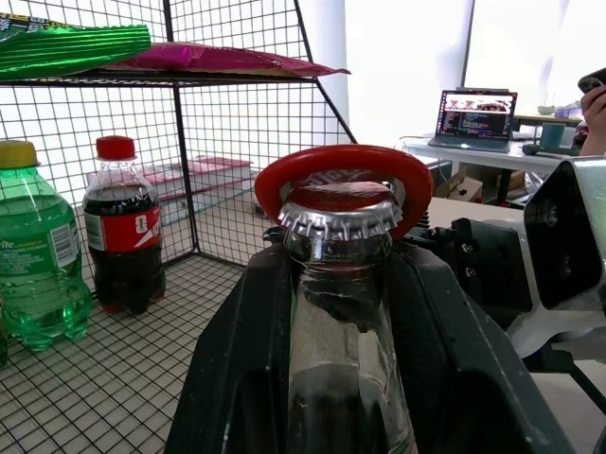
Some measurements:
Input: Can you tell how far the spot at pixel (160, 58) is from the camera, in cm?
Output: 17.6 cm
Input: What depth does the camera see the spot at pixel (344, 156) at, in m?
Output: 0.081 m
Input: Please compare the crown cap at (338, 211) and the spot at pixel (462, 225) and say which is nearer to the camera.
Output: the crown cap at (338, 211)
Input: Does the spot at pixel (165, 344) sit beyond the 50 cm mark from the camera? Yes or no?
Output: no
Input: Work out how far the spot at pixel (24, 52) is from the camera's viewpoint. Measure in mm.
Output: 131 mm
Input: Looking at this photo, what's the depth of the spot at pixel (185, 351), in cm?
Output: 30.1 cm
